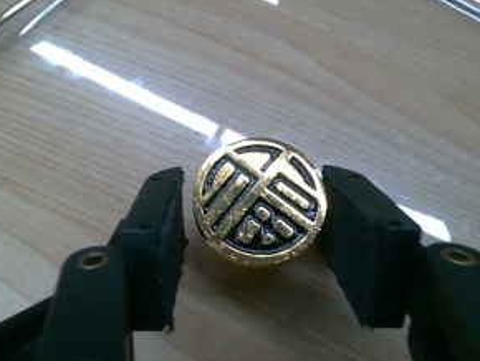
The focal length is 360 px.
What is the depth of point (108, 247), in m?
0.069
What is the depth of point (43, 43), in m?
0.145
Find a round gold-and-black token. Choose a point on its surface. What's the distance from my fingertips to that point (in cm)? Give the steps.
Where the fingertips would meet: at (249, 189), depth ≈ 11.2 cm
Round gold-and-black token: at (260, 199), depth ≈ 8.7 cm
Ahead = object depth - fingertip depth = 8.7 - 11.2 = -2.5 cm
Right of the fingertips ≈ 0.1 cm
Down from the fingertips ≈ 0.1 cm
Straight-line distance = sqrt(ahead^2 + right^2 + down^2) = sqrt((-2.5)^2 + 0.1^2 + 0.1^2) = 2.5 cm
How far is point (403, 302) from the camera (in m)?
0.070
